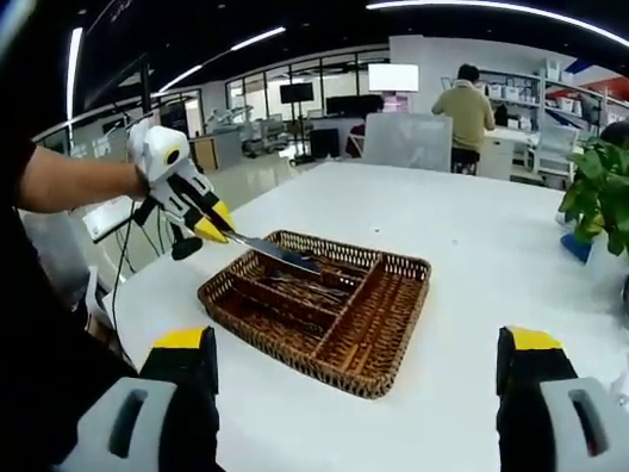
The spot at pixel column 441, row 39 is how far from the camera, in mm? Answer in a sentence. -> Its depth is about 3494 mm.
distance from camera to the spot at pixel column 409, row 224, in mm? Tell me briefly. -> 628 mm, roughly.
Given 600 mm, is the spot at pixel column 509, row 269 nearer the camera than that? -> yes
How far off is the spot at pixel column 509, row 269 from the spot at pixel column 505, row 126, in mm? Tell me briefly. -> Somewhere around 5151 mm.
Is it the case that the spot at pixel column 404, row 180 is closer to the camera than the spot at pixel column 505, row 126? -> yes
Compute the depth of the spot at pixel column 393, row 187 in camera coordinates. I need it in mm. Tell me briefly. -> About 874 mm from the camera.
